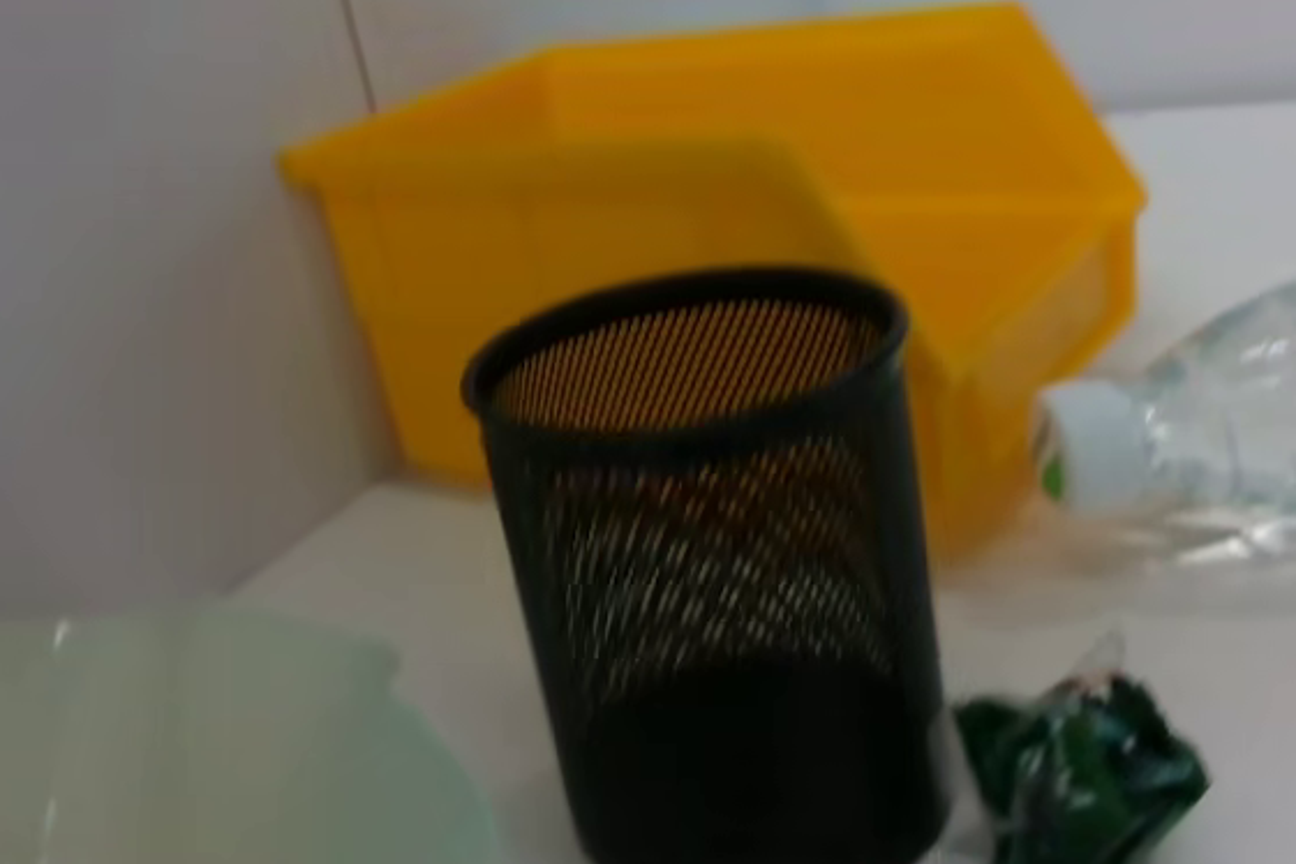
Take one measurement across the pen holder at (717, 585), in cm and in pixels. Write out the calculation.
True size ≈ 7.7 cm
Edges: (522, 605), (927, 566)
Size in pixels = √((927 − 522)² + (605 − 566)²) = 407 px
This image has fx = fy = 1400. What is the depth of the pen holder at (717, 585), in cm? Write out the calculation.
Distance from the camera = focal length × true size / size in pixels = 1400 × 7.7 / 407 = 26.5 cm
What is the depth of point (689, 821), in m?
0.27
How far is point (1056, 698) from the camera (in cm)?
26.4
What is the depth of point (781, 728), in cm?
25.8
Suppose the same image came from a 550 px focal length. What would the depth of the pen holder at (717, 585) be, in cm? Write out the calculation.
Distance from the camera = focal length × true size / size in pixels = 550 × 7.7 / 407 = 10.4 cm
